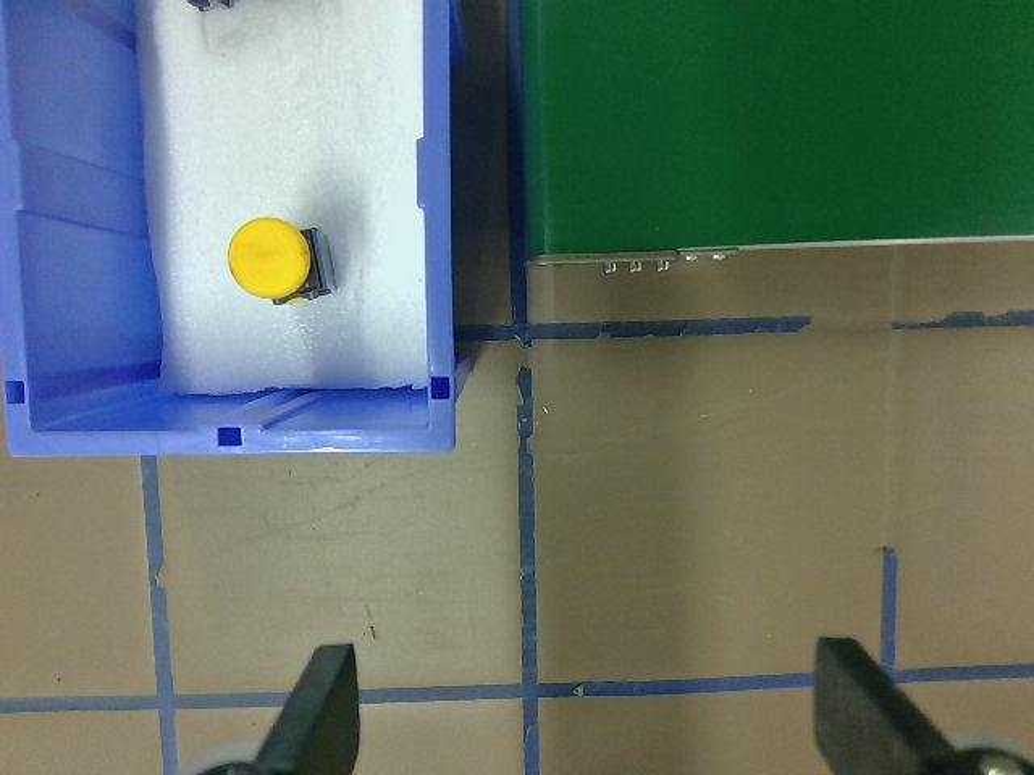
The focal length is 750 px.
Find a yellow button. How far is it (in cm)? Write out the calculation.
Pixel: (270, 262)
Edges: (228, 258), (311, 258)
Apparent size = 311 - 228 = 83 px
True size: about 3.9 cm
Distance from the camera = focal length * true size / apparent size = 750 * 3.9 / 83 = 35.2 cm
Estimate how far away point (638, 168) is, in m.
0.396
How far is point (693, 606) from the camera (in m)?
0.495
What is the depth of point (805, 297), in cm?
47.8
